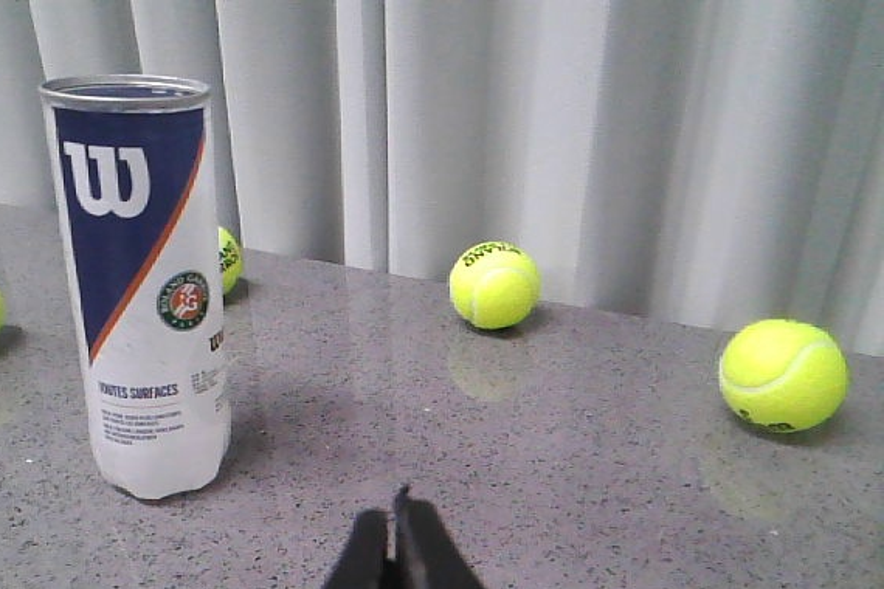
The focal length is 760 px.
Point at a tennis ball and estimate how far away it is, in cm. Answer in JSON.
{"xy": [497, 278], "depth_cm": 56.2}
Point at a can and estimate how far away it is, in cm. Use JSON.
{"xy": [127, 135], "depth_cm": 30.9}
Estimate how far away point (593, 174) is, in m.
0.583
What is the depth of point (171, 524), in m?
0.399
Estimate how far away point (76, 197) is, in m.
0.323
